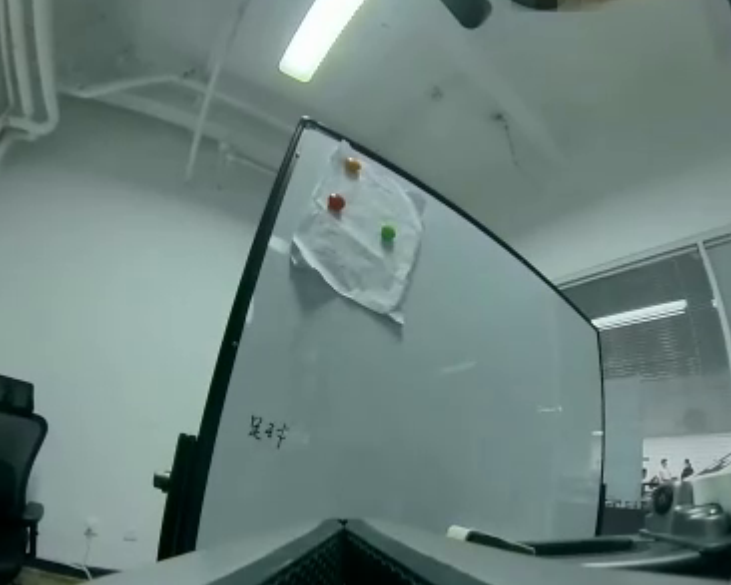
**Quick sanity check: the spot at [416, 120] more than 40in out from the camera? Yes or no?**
yes

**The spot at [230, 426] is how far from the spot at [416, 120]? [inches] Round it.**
102

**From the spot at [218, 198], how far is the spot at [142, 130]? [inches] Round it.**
33

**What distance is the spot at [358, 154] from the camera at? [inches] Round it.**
23

